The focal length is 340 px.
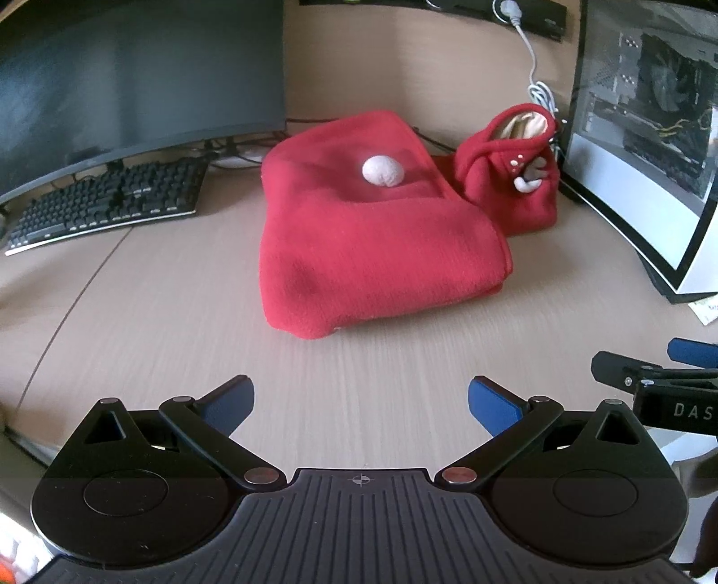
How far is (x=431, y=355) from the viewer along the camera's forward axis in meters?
0.261

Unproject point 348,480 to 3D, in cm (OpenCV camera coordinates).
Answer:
(-0.2, 3.7, 5.9)

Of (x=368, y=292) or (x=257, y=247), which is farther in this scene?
(x=257, y=247)

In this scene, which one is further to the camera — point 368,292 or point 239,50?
point 239,50

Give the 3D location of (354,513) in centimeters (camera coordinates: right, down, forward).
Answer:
(-0.1, 3.8, 5.0)

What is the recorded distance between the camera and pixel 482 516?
0.153 ft

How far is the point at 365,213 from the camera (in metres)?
0.287

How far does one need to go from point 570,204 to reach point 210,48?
0.631 meters

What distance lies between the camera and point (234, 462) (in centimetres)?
6.4

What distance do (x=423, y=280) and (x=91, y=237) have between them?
455mm

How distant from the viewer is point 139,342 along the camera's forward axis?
9.86 inches

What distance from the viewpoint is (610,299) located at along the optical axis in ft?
1.048

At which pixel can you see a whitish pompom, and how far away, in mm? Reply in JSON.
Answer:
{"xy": [383, 171], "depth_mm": 365}

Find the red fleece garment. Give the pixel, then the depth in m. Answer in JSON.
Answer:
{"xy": [368, 243], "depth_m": 0.268}

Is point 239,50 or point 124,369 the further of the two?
point 239,50

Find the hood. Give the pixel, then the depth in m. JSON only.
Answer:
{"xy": [512, 175], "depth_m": 0.413}

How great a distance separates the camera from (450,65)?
1.581 ft

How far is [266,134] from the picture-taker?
0.520 m

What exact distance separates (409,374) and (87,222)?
1.581 feet

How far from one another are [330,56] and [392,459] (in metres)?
0.579

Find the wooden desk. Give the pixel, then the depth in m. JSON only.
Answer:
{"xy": [180, 315], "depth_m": 0.278}
